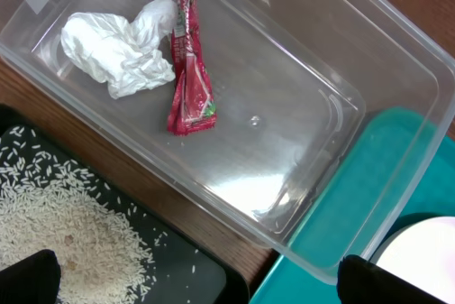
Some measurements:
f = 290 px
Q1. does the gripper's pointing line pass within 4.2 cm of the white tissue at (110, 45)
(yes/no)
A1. no

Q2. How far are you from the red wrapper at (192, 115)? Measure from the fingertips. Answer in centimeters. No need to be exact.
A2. around 17 cm

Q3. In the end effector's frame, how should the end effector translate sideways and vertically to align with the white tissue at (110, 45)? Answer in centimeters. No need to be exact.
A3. left by 7 cm / up by 6 cm

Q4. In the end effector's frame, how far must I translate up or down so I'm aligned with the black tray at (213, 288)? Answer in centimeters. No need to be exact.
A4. down by 16 cm

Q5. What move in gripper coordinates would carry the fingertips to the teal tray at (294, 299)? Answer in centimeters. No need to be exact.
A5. right by 9 cm / down by 18 cm / forward by 13 cm

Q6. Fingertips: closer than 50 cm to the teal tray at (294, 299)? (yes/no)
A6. yes

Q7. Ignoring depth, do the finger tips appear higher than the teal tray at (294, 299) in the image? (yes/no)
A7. yes

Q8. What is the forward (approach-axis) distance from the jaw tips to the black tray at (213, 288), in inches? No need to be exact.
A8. around 5 in

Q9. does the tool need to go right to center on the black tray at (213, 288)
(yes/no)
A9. yes

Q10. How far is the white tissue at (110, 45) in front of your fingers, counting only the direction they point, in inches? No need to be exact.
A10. around 7 in

